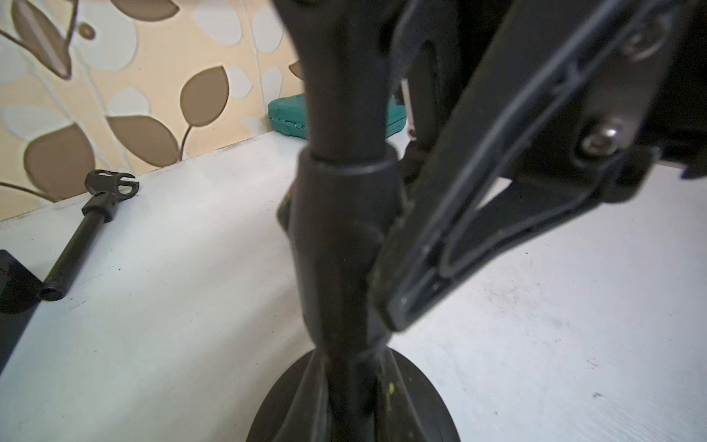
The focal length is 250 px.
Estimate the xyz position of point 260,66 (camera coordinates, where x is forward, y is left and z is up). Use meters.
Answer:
(0.510, 0.190, 0.298)

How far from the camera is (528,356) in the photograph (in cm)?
16.9

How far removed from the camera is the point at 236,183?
36.3 centimetres

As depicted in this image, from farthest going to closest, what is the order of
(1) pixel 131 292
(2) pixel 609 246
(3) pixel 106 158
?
(3) pixel 106 158 > (2) pixel 609 246 > (1) pixel 131 292

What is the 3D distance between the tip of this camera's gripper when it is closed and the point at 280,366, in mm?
98

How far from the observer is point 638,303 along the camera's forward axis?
0.650 feet

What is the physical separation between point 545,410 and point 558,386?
1.9 centimetres

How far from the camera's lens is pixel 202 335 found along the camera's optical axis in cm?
18.6

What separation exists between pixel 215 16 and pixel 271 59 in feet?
0.386

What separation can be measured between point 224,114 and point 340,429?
1.776ft

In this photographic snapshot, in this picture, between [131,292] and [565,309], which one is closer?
[565,309]

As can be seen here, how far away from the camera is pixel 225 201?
32.9 cm

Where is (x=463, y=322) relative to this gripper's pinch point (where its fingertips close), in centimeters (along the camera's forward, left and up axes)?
(9.4, -8.5, -2.3)

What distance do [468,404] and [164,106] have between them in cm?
54.5

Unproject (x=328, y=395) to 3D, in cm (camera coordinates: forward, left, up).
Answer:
(7.4, 0.7, -4.9)

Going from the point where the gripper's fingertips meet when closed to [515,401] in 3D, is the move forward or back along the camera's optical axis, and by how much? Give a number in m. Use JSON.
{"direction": "forward", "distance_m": 0.054}

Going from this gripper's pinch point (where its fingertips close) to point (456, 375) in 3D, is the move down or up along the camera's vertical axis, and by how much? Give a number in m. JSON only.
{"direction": "down", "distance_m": 0.044}

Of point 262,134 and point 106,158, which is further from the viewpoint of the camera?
point 262,134

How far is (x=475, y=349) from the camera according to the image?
17.3 centimetres

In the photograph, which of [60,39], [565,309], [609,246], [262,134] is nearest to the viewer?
[565,309]

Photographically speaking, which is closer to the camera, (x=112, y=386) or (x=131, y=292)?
(x=112, y=386)

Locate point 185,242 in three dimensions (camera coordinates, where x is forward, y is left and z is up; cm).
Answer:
(26.7, 18.1, -2.3)

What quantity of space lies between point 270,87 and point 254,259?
1.425 feet

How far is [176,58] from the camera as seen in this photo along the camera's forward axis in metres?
0.402

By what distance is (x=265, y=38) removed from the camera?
49.8 cm

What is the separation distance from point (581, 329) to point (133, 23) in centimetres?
61.6

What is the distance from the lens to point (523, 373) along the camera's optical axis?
0.161 meters
